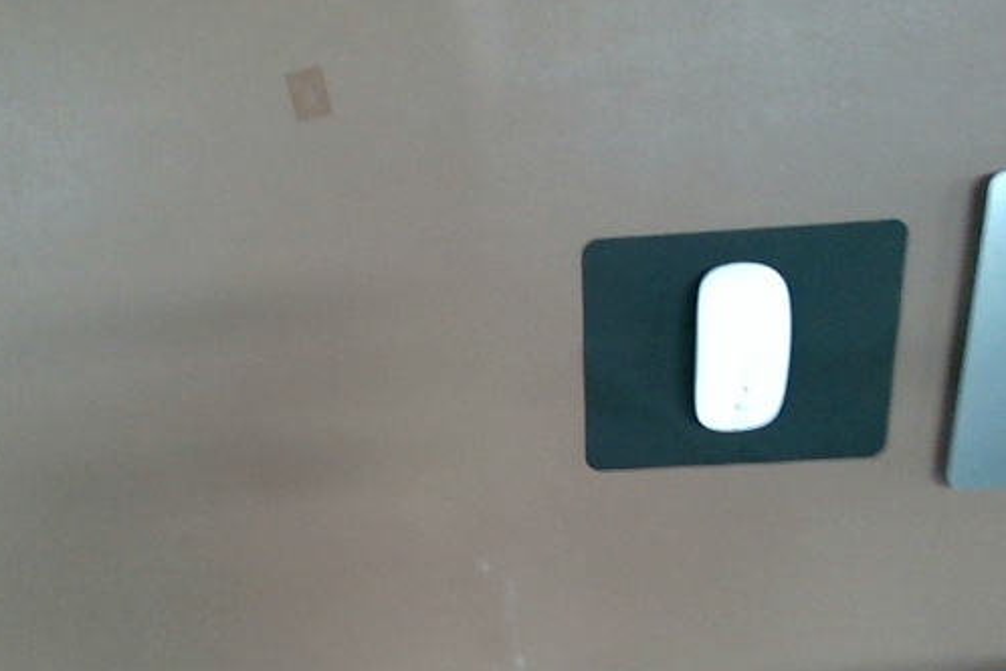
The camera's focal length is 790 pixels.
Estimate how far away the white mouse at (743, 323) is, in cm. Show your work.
Physical size ≈ 11.4 cm
Edge pixels: (743, 263), (743, 429)
Size in the image = 429 - 263 = 166 px
Distance = focal length · physical size / size in the image = 790 · 11.4 / 166 = 54.3 cm
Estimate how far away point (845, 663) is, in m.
0.596
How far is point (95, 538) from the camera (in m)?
0.601
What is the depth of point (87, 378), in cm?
56.0
